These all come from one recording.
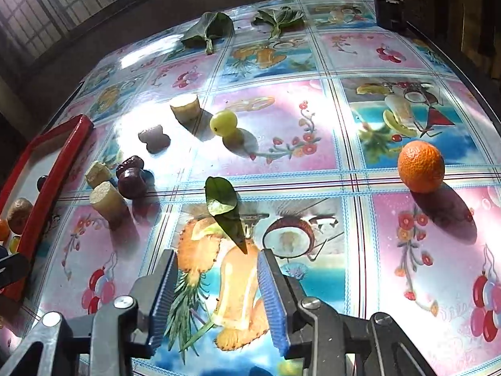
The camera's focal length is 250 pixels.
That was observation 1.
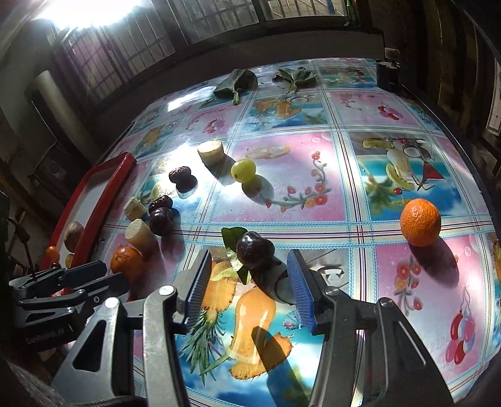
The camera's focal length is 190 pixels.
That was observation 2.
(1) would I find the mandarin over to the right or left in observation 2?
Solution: right
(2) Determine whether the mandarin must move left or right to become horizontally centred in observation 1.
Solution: left
